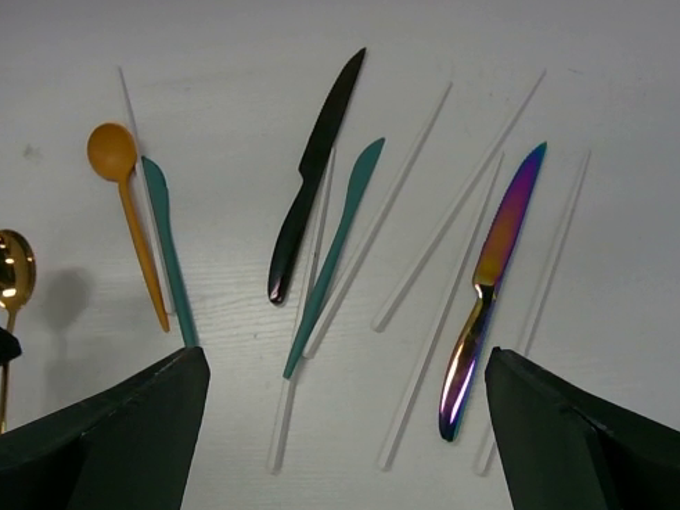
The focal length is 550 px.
**Question:** whats the distance to the teal knife at pixel <337, 252> from the gripper fingers
No need to be exact. Tell me briefly.
**Answer:** approx 23 cm

**Question:** Find which of the iridescent knife at pixel <492, 287> and the black knife at pixel <316, 183> is closer to the robot's fingertips. Tell me briefly.
**Answer:** That would be the iridescent knife.

